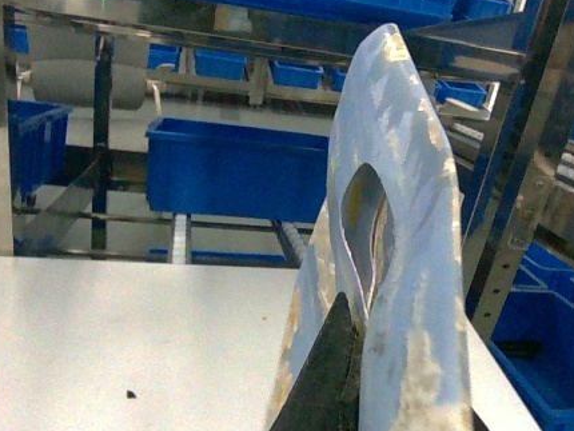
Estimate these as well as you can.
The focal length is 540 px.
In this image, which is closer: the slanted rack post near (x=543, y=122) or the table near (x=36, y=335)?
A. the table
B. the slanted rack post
A
